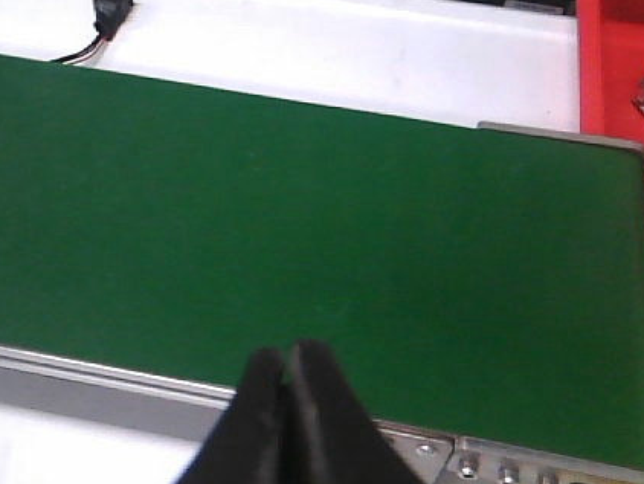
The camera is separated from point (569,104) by 0.459 meters.
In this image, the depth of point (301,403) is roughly 0.094 meters.
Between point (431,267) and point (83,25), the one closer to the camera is point (431,267).
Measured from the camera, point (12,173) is 0.334 meters away.
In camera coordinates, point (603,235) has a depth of 0.328 meters.
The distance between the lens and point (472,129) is 0.356 meters.
